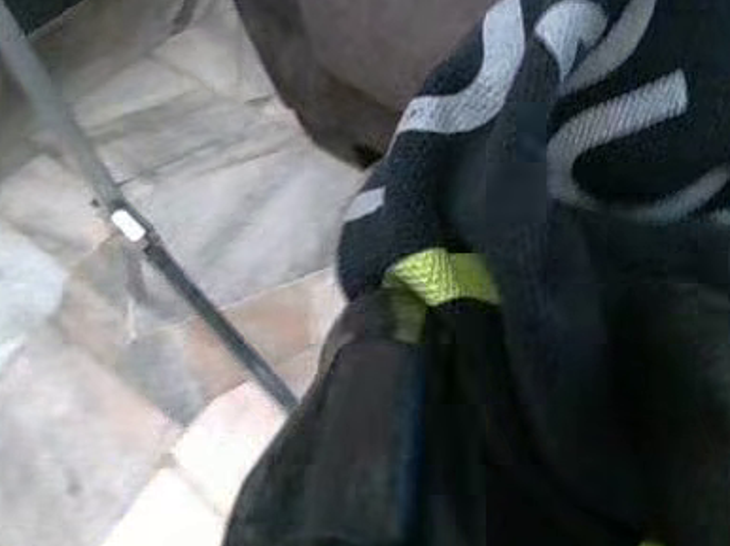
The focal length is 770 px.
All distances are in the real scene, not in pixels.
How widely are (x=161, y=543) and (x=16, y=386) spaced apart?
1.144ft

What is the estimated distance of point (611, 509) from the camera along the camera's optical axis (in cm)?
8.5

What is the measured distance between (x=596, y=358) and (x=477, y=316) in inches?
0.57

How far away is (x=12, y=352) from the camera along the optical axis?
44.69 inches

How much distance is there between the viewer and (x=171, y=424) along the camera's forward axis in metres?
1.00

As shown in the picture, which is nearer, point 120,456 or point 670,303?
point 670,303

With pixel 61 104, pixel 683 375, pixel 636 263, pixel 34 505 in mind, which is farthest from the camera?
pixel 34 505

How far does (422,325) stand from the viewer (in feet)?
0.26

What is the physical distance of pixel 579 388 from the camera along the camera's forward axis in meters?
0.08

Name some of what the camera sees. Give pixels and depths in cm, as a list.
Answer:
- yellow-green strip (445, 278): 8.6 cm
- dark garment (729, 146): 9.9 cm

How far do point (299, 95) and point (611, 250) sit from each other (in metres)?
1.07

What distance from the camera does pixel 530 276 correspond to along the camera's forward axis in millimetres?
82

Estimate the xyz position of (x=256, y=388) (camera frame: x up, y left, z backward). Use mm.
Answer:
(-152, 142, -1007)

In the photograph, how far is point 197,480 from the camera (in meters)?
0.94

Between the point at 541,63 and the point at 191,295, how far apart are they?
2.537 ft

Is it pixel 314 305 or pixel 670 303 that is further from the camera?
pixel 314 305

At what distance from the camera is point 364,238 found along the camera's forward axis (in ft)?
0.31

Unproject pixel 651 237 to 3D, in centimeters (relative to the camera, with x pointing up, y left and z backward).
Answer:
(0.5, -3.9, -10.1)
